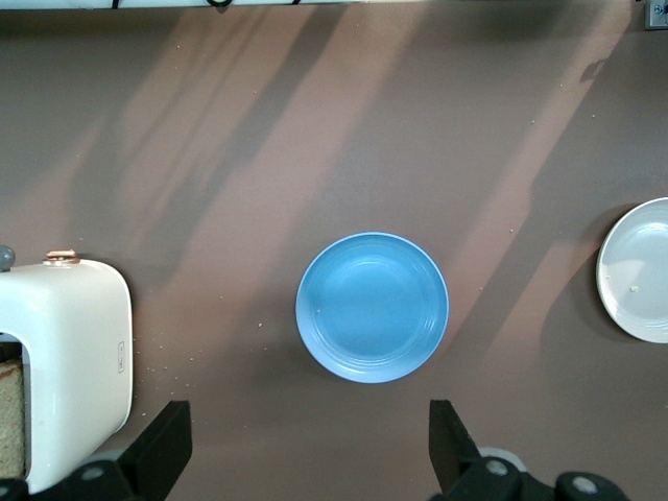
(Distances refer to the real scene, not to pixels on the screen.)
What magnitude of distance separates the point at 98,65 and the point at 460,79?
47.0 centimetres

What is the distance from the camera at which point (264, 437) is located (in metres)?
0.555

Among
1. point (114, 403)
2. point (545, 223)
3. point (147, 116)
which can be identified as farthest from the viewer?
point (545, 223)

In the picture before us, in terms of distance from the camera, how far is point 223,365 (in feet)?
1.789

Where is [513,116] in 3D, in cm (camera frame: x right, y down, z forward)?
(23.7, -18.7, 54.2)

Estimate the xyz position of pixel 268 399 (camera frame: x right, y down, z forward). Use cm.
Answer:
(-9.4, 19.7, 55.2)

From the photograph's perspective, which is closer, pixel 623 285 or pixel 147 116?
pixel 147 116

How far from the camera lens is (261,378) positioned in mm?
549

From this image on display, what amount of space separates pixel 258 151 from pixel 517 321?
1.386ft

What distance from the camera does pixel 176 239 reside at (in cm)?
53.1

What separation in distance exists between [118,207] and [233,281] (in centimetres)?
17.7

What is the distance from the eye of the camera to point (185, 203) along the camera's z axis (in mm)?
528

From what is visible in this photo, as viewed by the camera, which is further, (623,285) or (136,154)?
(623,285)

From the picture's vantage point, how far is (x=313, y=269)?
1.722 ft

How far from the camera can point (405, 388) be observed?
0.560 metres

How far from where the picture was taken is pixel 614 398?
1.889 ft

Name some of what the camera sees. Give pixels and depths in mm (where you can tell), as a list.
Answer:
- white toaster (68, 355): 394 mm
- blue plate (373, 307): 545 mm
- brown bread slice (12, 418)

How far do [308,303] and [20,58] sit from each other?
18.81 inches
